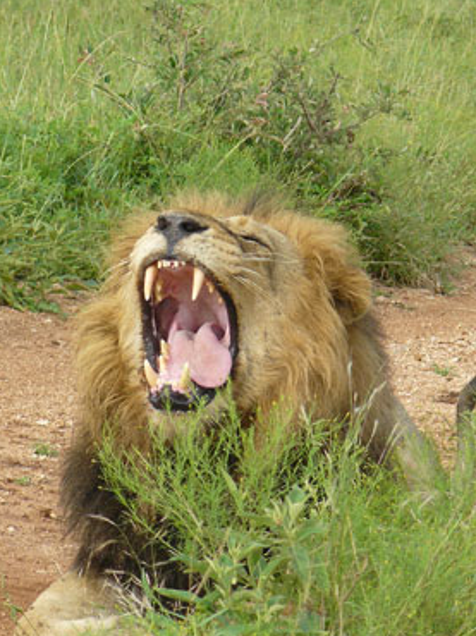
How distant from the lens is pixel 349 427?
21.1 feet

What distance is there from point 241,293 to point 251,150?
7.50 metres

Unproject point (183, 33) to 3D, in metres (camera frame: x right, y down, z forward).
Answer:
(-0.26, -1.35, 14.09)

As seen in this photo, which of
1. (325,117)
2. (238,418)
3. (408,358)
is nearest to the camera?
(238,418)

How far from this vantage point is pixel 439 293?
14627 millimetres

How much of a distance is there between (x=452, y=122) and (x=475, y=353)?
17.4ft

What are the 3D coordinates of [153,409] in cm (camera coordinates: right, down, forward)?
(-18, 19, 628)

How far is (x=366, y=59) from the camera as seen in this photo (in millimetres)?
18280

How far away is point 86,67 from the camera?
598 inches

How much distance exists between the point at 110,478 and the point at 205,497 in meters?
0.96

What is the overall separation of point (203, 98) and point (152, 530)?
8.70 meters

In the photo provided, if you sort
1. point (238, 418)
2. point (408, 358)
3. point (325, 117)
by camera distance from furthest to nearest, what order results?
point (325, 117), point (408, 358), point (238, 418)

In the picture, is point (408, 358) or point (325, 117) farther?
point (325, 117)

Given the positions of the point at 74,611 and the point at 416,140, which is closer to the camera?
the point at 74,611

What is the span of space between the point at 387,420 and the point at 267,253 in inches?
21.6

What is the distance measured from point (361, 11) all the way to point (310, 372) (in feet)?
47.1

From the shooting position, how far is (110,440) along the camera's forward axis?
6070 millimetres

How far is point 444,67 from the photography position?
18.9m

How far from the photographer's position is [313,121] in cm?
1428

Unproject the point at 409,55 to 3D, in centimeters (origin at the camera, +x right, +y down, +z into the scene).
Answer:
(109, -166, 1886)

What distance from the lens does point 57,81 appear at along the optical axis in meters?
14.8

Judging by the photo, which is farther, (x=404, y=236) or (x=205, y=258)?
(x=404, y=236)

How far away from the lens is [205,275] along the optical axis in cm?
646
